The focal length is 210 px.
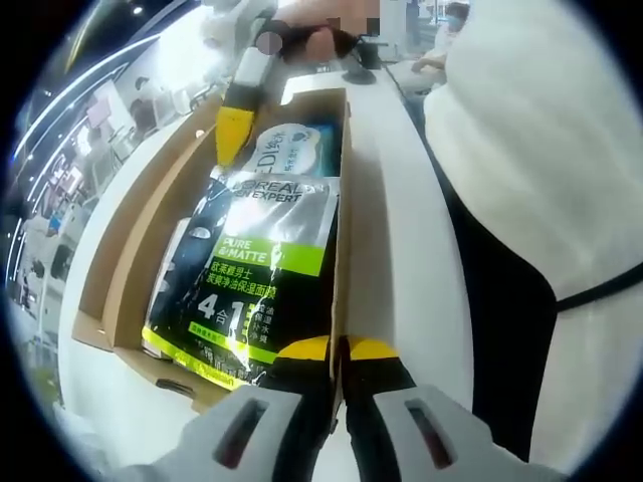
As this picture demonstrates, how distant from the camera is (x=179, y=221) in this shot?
0.151m

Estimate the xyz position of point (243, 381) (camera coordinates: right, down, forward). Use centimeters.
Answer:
(-4.7, 7.1, 8.7)

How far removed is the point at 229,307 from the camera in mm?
108

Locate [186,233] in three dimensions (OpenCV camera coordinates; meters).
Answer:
(-0.117, -0.009, 0.140)

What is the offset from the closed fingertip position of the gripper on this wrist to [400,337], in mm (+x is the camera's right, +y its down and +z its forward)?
(54, 21, 23)

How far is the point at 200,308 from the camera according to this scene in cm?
10.8

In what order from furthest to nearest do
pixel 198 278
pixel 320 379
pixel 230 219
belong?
pixel 230 219 > pixel 198 278 > pixel 320 379

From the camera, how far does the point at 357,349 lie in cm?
8.9

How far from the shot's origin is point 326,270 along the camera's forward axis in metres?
0.117

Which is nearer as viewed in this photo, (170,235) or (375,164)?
(170,235)

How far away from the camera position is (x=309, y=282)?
114mm

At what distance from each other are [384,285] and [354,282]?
2.5 centimetres

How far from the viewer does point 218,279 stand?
11.7 centimetres

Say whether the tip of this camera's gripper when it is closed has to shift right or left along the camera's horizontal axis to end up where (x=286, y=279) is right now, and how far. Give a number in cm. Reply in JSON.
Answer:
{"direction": "left", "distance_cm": 2.3}

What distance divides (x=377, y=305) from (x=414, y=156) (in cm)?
19.9

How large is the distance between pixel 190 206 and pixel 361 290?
17.4 centimetres

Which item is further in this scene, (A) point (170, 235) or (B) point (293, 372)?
(A) point (170, 235)

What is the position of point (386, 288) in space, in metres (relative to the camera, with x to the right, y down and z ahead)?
(0.043, 0.036, 0.169)

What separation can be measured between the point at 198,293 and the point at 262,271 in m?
0.047

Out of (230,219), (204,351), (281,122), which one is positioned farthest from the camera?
(281,122)

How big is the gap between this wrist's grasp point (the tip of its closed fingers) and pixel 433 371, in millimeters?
92

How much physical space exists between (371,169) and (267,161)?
126mm

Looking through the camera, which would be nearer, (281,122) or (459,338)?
(459,338)

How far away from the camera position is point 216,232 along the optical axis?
0.137m

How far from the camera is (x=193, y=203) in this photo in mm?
169

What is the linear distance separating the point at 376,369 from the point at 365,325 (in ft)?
0.276

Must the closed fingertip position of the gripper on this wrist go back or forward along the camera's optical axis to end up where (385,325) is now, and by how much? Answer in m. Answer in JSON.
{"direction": "forward", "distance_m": 0.030}
